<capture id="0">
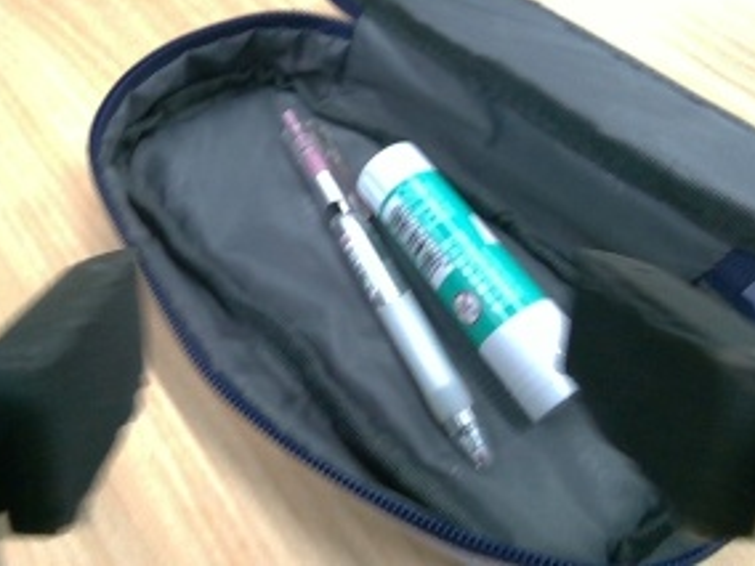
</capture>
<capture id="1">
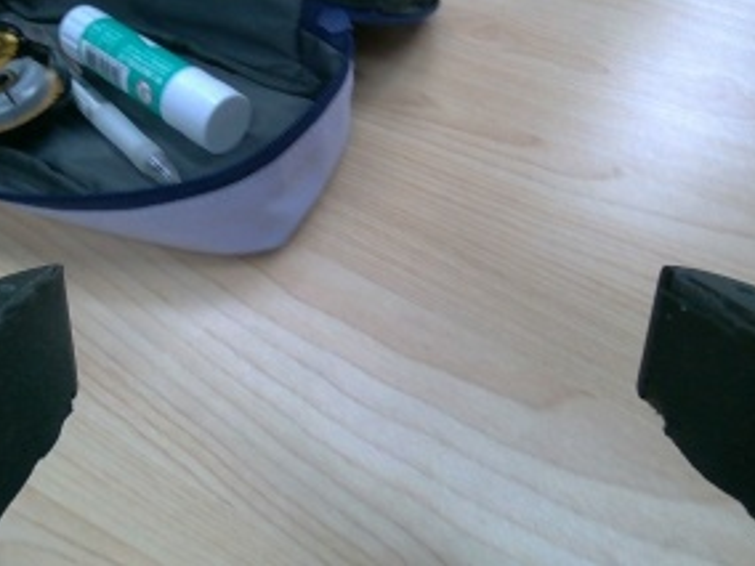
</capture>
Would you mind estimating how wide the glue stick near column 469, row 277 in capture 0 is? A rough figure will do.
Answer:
~24 mm
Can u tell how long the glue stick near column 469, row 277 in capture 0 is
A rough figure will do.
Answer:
~94 mm
